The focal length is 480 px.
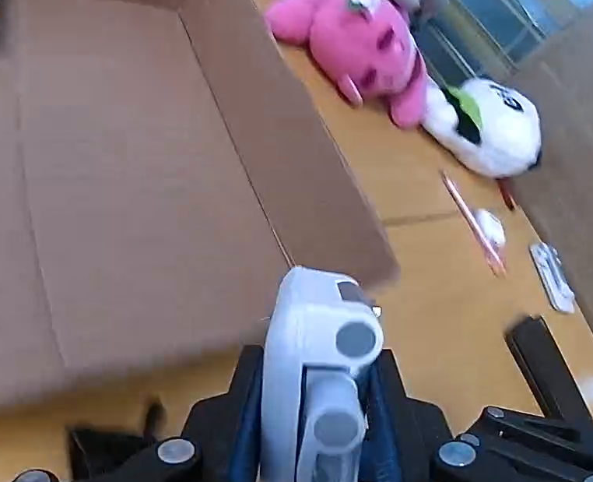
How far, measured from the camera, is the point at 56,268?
22.4 centimetres

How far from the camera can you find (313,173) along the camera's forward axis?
295 millimetres

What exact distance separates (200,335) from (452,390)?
0.739ft

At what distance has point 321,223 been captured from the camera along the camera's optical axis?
29.2cm

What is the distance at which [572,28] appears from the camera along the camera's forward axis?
618mm

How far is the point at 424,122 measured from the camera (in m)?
0.586

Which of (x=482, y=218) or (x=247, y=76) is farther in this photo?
(x=482, y=218)

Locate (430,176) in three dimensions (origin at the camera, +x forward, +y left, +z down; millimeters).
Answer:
(553, -160, -77)

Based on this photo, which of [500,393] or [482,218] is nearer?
[500,393]

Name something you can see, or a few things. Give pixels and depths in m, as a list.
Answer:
- cardboard tray (128, 130): 0.300 m
- pink plush (359, 44): 0.471 m
- white plush (492, 122): 0.576 m
- white folding phone stand (317, 418): 0.091 m
- pencil (472, 223): 0.546 m

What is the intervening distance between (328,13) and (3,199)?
39.1 centimetres

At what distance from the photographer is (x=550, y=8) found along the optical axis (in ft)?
2.086

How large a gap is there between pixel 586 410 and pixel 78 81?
58.4 centimetres

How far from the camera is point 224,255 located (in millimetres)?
295

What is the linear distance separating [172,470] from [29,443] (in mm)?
151

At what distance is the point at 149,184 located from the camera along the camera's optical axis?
28.8 centimetres

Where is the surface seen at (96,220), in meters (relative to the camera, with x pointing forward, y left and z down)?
(0.253, 0.112, -0.011)

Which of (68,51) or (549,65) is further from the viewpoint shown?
(549,65)
